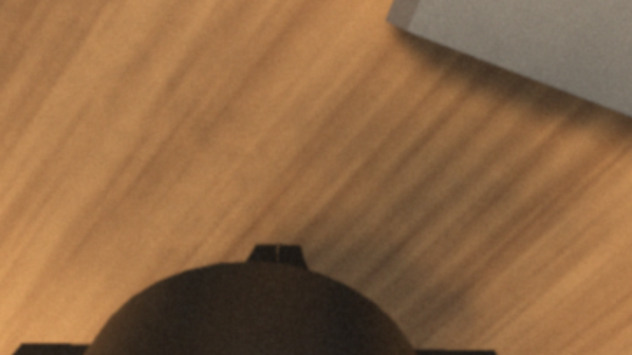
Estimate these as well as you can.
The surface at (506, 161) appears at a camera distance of 139 millimeters.
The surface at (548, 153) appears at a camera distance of 138 millimeters.
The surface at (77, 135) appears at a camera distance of 138 millimeters.
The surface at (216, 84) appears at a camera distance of 131 millimeters.
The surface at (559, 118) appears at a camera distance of 133 millimeters.
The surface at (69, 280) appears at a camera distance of 160 millimeters.
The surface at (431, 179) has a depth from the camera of 142 millimeters.
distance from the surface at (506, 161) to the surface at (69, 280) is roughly 152 millimeters
